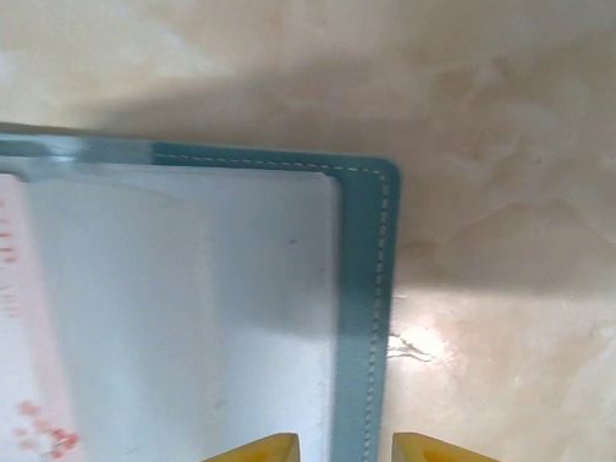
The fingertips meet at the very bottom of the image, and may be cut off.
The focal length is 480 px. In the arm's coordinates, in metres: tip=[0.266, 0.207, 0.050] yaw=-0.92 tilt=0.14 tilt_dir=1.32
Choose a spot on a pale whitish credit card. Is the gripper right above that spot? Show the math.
Pale whitish credit card: pixel (14, 424)
Where the gripper would land: (358, 353)
Gap right in the image ≈ -0.098 m
Gap up in the image ≈ -0.021 m
Image right, in the arm's axes = (cos(yaw), sin(yaw)) = (cos(-0.92), sin(-0.92)) = (0.606, -0.796)
Image up, in the arm's axes = (-sin(yaw), cos(yaw)) = (0.796, 0.606)
Move = gap right × image right + gap up × image up = -0.098 × (0.606, -0.796) + (-0.021) × (0.796, 0.606) = (-0.076, 0.065) m
Target = tip + move = (0.266, 0.207) + (-0.076, 0.065) = (0.190, 0.272) m
Distance to move = √((-0.076)² + 0.065²) = 0.100 m
Lined up (within 0.02 m)? 0.100 ≥ 0.02, so no
